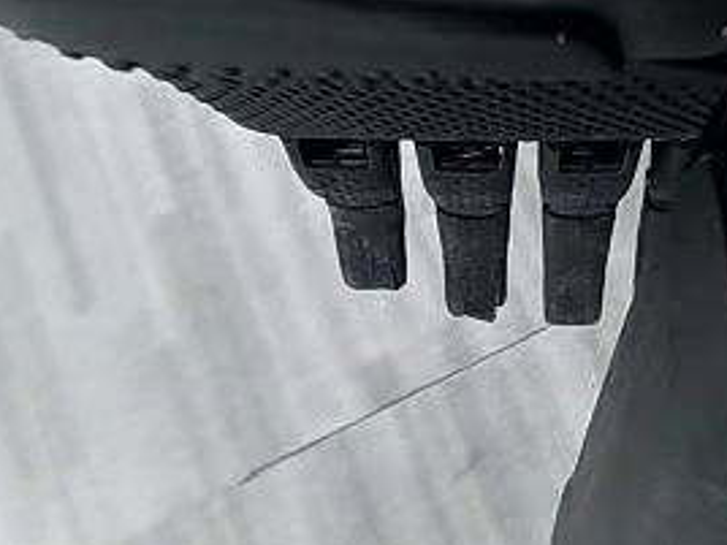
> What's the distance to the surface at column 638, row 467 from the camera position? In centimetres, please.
6.7
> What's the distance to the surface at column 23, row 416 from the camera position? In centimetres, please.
87.4
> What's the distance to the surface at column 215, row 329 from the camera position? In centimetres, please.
78.4
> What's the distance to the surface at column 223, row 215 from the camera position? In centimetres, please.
79.2
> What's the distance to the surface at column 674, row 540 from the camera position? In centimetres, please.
6.5
